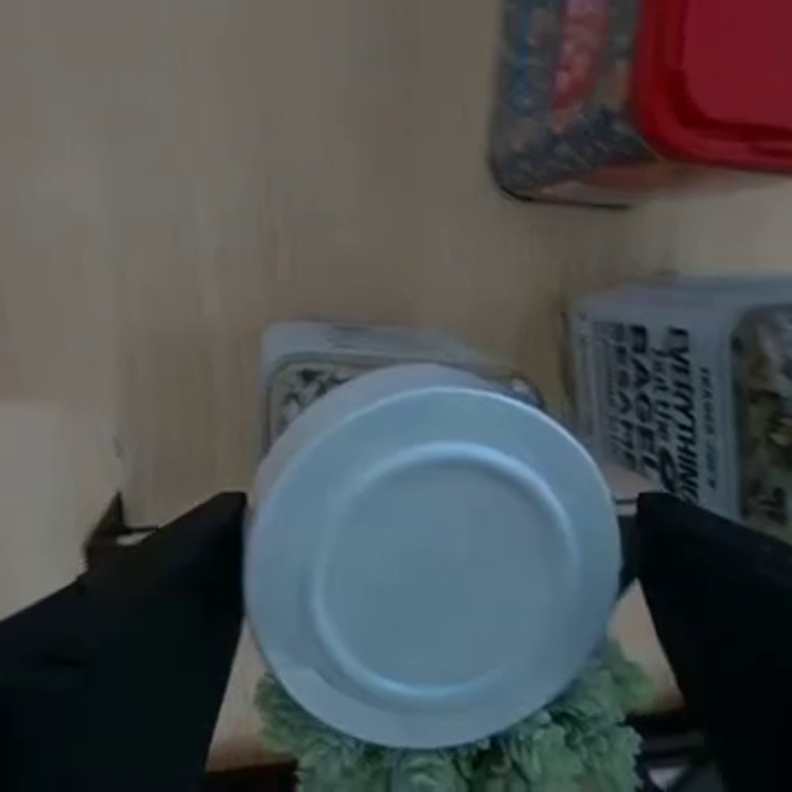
Query: how far is the white lid near (x=430, y=568) away from the gripper tips
A. 42 millimetres
B. 75 millimetres
C. 13 millimetres
D. 23 millimetres
Result: D. 23 millimetres
